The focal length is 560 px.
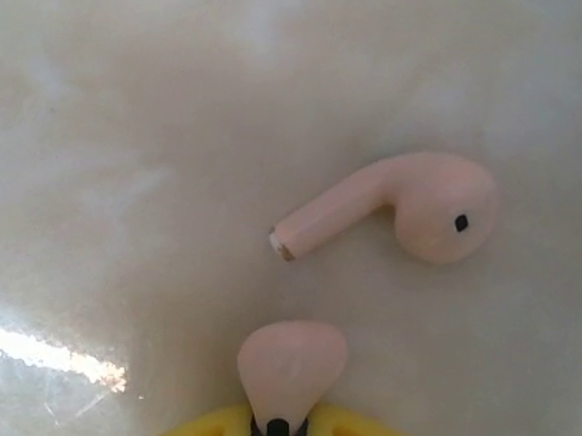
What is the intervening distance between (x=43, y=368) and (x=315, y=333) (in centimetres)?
4.5

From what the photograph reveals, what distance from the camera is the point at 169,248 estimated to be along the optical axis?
8.9 centimetres

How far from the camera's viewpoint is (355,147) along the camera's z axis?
0.09m

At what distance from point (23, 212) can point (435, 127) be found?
0.07 metres

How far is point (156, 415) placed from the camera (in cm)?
9.2

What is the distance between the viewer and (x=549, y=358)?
9.2 cm

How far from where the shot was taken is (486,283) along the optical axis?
0.295ft

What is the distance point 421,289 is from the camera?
0.295ft

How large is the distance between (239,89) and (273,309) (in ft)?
0.11

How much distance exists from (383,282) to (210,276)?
0.03 meters

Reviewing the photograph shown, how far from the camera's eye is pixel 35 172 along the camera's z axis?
87 millimetres

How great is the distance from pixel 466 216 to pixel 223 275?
0.125 ft

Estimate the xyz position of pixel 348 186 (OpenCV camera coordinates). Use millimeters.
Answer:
(9, -5, 87)

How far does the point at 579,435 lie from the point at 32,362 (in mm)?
92

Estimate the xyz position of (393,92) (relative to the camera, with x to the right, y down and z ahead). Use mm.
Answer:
(16, -19, 86)

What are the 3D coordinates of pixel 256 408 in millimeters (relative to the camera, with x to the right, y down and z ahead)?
(-6, 31, 90)

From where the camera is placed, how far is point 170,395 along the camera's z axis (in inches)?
3.62

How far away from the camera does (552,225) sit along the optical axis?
89 millimetres
